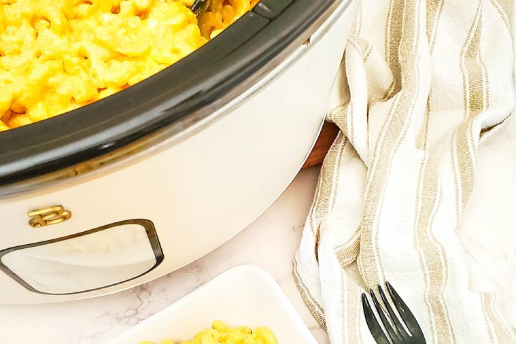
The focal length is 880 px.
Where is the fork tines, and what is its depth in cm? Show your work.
Location: (388, 316)
Edges: (372, 289), (402, 339)
Size in pixels = sqrt((402 - 372)**2 + (339 - 289)**2) = 58 px
Real size ~ 3.6 cm
Distance = focal length * real size / size in pixels = 880 * 3.6 / 58 = 54.6 cm
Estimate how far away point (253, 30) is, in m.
0.37
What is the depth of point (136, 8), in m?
0.48
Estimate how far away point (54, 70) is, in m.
0.46
